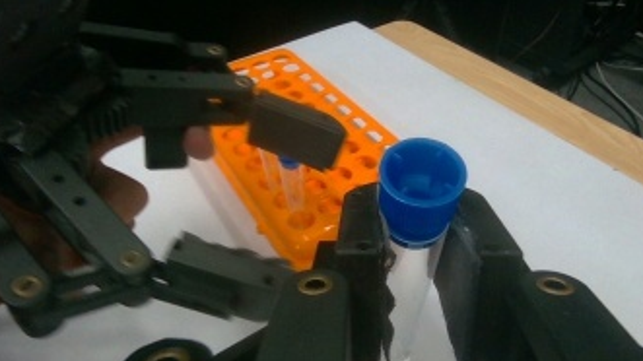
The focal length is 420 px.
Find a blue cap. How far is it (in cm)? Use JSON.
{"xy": [422, 164], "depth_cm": 7.5}
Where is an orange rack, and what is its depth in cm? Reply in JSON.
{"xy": [296, 226], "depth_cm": 28.0}
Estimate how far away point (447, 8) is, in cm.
153.6
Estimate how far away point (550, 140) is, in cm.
41.6
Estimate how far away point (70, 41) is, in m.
0.152
